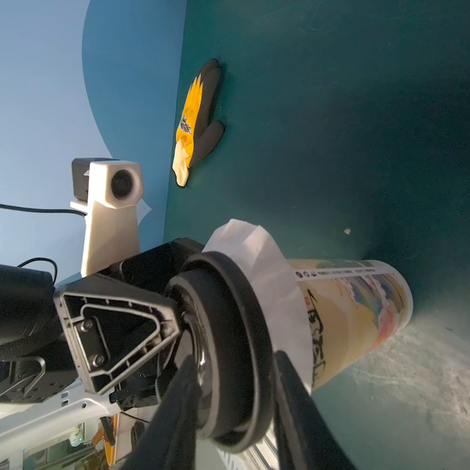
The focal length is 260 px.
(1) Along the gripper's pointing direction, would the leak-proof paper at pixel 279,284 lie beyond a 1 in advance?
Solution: yes
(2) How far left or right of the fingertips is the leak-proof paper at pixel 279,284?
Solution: right by 0.019 m
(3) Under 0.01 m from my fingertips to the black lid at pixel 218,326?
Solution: no
